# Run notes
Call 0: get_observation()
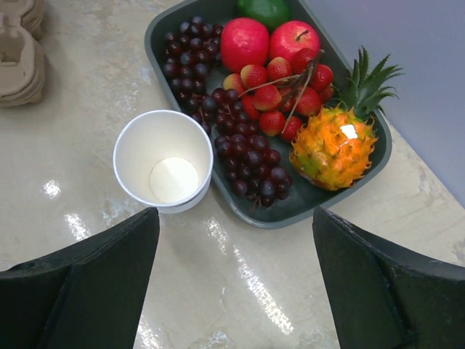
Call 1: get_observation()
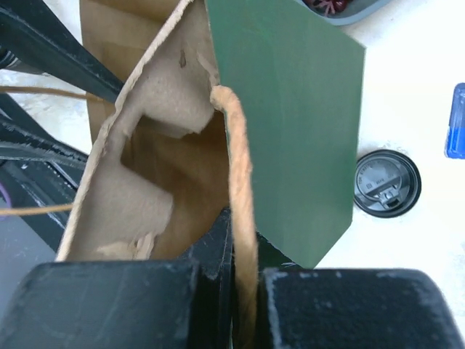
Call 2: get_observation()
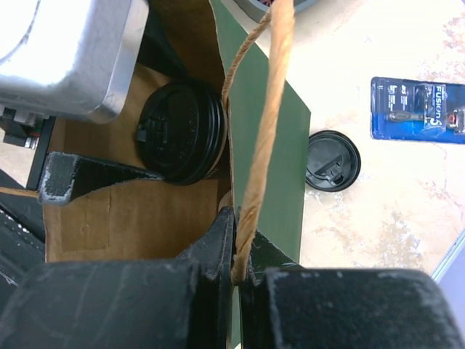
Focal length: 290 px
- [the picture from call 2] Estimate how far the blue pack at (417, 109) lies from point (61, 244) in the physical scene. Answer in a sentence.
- I get 0.525m.
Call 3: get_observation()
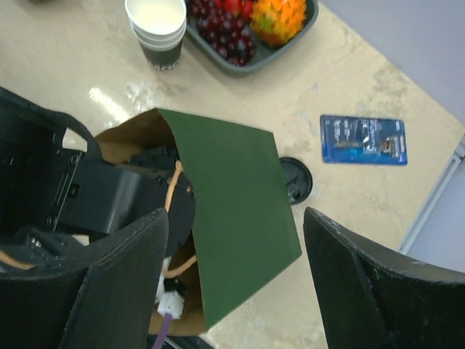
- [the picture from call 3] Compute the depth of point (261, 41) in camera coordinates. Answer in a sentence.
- That's 0.586m.
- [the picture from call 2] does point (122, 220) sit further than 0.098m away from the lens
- Yes
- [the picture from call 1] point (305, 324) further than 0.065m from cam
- No
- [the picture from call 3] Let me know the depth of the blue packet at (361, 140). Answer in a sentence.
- The depth is 0.597m.
